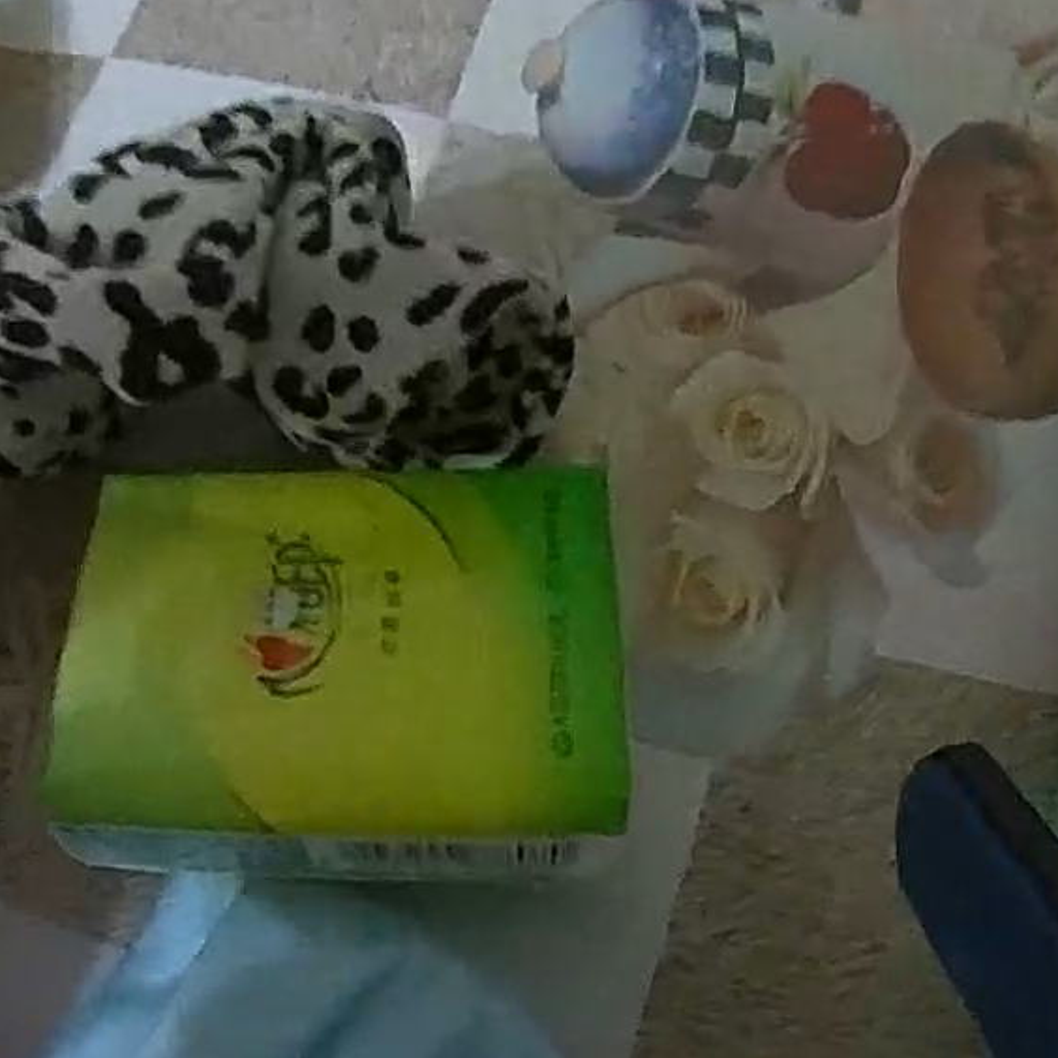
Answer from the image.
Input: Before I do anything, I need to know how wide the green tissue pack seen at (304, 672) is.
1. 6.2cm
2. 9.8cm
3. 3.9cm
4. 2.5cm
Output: 1.
